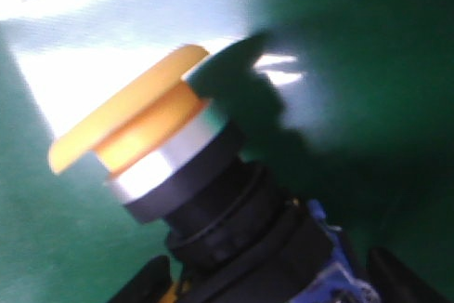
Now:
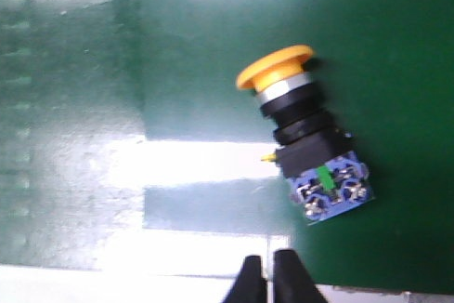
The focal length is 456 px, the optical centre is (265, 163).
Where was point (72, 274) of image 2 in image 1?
out of view
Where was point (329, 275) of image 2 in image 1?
out of view
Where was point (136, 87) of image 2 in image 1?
out of view
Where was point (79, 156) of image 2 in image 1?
out of view
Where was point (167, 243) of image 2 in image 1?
out of view
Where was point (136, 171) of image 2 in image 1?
out of view
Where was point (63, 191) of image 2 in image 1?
out of view
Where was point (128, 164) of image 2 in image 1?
out of view
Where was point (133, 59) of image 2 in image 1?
out of view
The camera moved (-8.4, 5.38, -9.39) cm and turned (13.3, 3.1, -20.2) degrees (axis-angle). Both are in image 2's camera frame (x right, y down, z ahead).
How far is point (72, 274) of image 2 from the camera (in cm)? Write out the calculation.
Same point in image 1: out of view, so can't triangulate
Depth by eye ≈ 30.8 cm
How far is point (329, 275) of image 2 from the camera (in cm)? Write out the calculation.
Same point in image 1: out of view, so can't triangulate
Depth by eye ≈ 22.3 cm
